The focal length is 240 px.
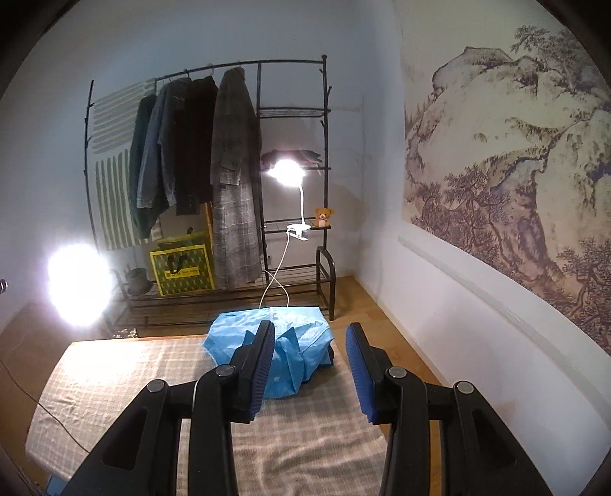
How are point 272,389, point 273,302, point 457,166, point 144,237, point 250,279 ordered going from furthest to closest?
point 273,302, point 250,279, point 144,237, point 457,166, point 272,389

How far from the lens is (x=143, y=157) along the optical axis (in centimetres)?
71.7

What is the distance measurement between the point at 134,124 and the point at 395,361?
1.80m

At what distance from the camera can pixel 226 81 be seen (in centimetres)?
73.3

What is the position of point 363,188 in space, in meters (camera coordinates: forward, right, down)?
(1.566, 0.399, -0.514)

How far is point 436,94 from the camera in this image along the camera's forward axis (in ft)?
2.15

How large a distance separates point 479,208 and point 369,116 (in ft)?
3.38

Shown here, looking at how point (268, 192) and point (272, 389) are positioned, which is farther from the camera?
point (268, 192)

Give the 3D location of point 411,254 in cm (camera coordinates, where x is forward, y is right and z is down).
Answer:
(109.3, 52.4, -3.1)

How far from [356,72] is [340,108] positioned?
340mm

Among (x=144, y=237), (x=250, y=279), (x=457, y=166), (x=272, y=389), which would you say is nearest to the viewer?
(x=272, y=389)

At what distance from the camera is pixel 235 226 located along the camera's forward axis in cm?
99.7

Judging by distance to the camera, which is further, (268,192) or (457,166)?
(268,192)

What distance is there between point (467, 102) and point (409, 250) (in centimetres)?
77.5

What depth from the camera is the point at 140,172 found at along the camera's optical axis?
0.73m

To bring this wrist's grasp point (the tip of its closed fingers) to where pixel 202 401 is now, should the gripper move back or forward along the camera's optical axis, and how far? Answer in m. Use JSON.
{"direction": "back", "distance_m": 0.072}

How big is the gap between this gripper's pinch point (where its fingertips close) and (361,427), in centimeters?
50.3

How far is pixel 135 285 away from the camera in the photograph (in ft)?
3.66

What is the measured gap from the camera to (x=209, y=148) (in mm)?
830

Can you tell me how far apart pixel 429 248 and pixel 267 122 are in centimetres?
122.6

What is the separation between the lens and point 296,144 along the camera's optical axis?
4.687ft

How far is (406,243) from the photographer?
43.90 inches

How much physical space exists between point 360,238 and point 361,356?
1.70 m

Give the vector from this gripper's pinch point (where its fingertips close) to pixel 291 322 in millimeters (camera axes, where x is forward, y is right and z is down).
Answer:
(534, -49, 145)

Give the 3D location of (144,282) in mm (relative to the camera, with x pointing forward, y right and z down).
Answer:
(1159, -994, 134)

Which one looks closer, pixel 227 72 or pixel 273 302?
pixel 227 72

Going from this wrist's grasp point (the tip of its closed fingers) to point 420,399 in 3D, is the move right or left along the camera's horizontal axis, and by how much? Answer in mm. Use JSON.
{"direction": "right", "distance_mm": 35}
